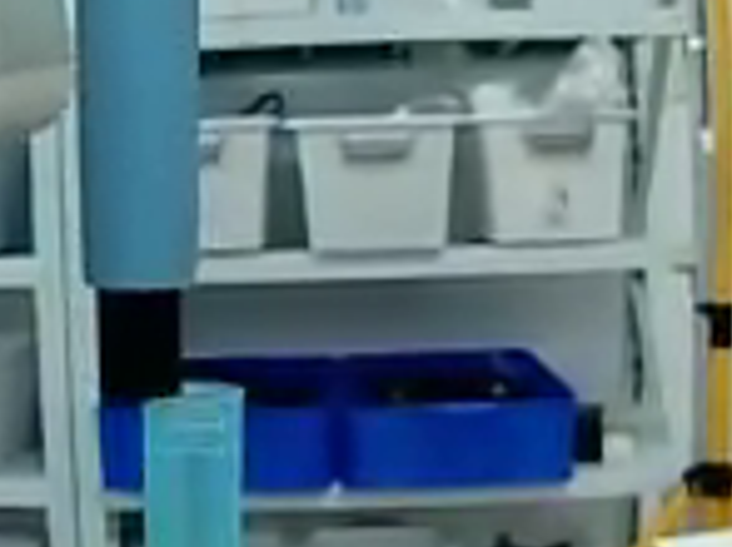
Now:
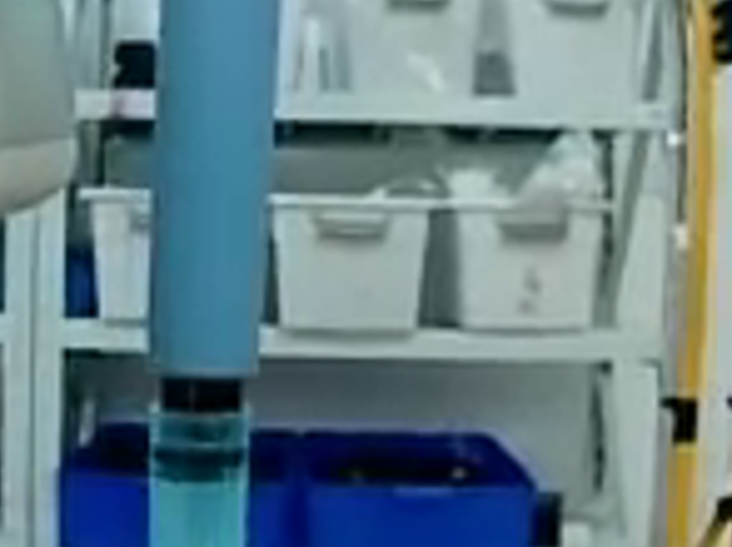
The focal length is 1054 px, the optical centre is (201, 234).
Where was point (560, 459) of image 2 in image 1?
[598, 371]
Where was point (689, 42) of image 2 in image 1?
out of view
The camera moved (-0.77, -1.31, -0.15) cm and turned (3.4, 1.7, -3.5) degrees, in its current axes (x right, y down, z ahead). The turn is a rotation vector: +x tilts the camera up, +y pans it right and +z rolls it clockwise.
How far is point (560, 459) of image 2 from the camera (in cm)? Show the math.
Same point in image 1: (598, 371)
Lens distortion: too large to triangulate
Depth by eye: about 230.4 cm
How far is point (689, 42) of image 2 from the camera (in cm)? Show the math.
Same point in image 1: out of view, so can't triangulate
Depth by eye: about 169.0 cm
